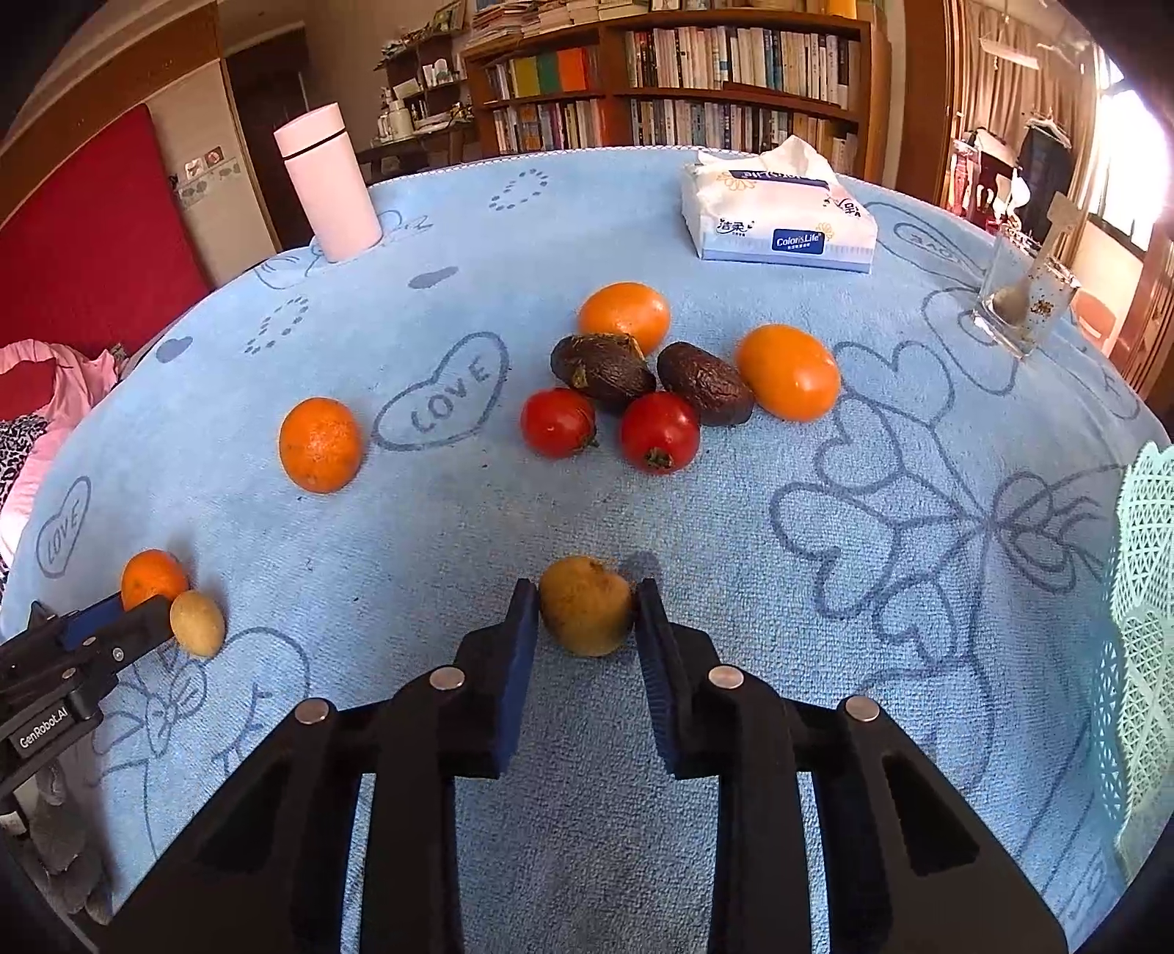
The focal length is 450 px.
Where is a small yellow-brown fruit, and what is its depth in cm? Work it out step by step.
Position in the image: (585, 615)
Edges: (585, 555), (585, 657)
Span in pixels = 657 - 555 = 102 px
True span ≈ 2.8 cm
Depth = focal length × true span / span in pixels = 450 × 2.8 / 102 = 12.4 cm
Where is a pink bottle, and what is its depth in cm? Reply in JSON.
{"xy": [327, 193], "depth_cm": 29.8}
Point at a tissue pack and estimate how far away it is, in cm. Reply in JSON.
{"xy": [778, 213], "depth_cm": 22.2}
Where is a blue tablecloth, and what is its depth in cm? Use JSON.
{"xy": [734, 529], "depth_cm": 14.4}
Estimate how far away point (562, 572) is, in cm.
11.9
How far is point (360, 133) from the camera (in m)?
2.479
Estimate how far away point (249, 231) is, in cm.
230.0
